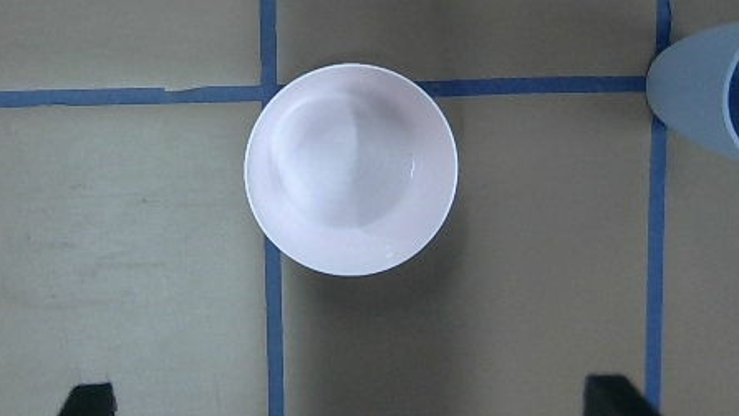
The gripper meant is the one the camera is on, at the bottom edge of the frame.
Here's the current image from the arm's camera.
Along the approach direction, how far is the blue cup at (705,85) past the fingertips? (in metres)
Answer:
Approximately 0.231 m.
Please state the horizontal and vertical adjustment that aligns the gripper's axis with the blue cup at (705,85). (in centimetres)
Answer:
The gripper should go 19.5 cm to the right and 5.0 cm up.
